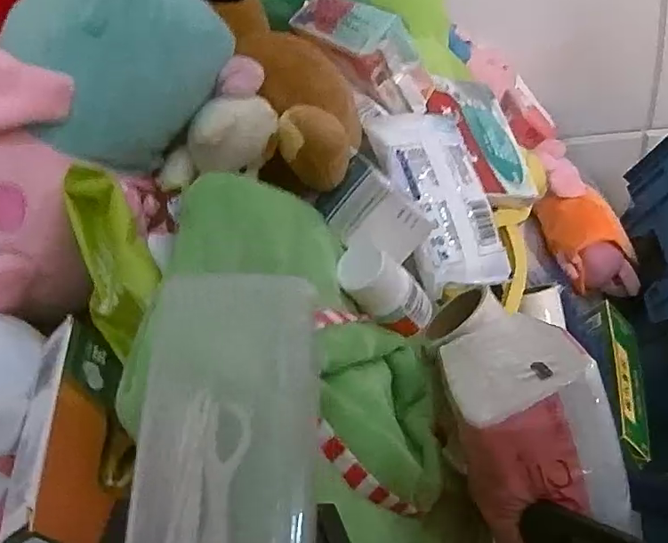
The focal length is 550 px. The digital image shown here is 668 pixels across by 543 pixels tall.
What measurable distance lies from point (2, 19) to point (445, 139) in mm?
262

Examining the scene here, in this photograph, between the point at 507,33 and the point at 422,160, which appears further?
the point at 507,33

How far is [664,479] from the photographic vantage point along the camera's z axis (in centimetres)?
20.7

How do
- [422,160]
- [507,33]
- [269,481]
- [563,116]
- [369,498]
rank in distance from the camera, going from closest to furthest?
[269,481], [369,498], [422,160], [507,33], [563,116]

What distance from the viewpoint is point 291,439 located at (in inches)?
3.62

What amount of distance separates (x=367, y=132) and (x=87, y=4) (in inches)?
6.83

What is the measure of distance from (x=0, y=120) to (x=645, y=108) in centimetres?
95.3

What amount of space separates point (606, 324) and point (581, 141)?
19.94 inches

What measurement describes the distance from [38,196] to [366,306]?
0.147m

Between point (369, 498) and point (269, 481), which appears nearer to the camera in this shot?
point (269, 481)

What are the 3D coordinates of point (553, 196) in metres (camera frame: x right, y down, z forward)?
(0.249, -0.092, 0.581)

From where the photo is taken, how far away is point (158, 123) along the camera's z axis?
21.9 centimetres

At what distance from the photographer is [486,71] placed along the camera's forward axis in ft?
2.006

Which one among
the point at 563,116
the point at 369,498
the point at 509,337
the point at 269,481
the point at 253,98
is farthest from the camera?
the point at 563,116

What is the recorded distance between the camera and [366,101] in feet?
1.141

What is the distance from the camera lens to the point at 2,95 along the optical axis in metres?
0.180

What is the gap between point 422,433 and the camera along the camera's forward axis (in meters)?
0.225

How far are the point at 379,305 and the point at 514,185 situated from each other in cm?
19.1

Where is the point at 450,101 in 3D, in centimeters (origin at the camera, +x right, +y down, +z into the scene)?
(9.1, -13.0, 39.5)

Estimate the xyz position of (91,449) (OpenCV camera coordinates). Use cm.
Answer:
(-7.2, 5.2, 14.5)

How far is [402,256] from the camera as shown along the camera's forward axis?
27.6 centimetres

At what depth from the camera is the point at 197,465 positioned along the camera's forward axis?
87 millimetres

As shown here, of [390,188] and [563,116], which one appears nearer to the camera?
[390,188]
